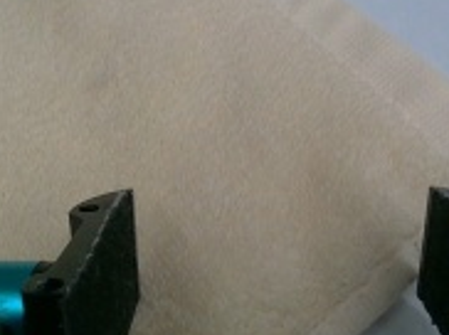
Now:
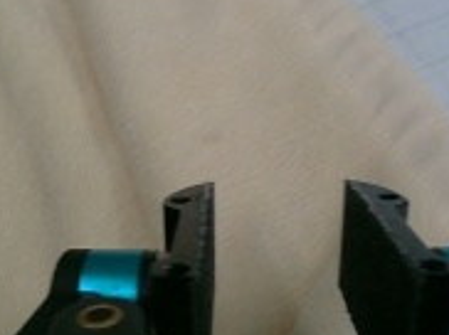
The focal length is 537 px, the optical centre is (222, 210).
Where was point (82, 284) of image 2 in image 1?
on the gripper
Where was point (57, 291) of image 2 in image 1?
on the gripper
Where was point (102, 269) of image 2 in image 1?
on the gripper
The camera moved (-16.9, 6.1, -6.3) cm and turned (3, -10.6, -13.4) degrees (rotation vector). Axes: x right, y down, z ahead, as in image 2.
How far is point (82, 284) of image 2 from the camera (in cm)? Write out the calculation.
Match in image 1: it moves with the camera, so can't triangulate
Depth ≈ 8.2 cm
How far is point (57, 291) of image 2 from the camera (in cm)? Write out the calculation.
Match in image 1: it moves with the camera, so can't triangulate
Depth ≈ 8.2 cm
